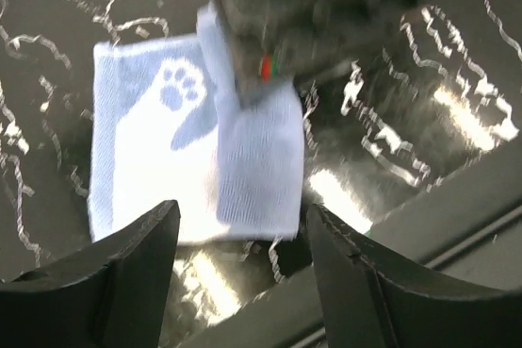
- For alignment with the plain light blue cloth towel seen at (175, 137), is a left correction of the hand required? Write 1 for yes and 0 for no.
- 1
